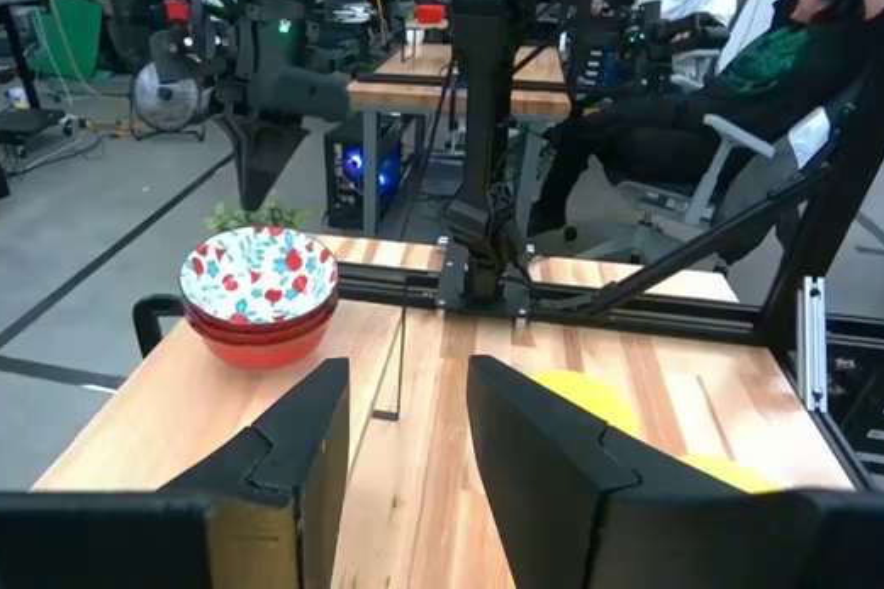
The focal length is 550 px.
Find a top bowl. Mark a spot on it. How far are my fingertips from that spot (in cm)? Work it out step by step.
Where the fingertips would meet: pixel (414, 384), depth ≈ 11.0 cm
Top bowl: pixel (260, 272), depth ≈ 46.7 cm
Ahead = object depth − fingertip depth = 46.7 − 11.0 = 35.7 cm
Right of the fingertips ≈ -9.7 cm
Down from the fingertips ≈ -3.3 cm
Distance = √(ahead² + right² + down²) = √(35.7² + (-9.7)² + (-3.3)²) = 37.1 cm
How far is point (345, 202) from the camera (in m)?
2.744
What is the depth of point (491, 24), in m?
0.524
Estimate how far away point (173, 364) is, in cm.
45.1
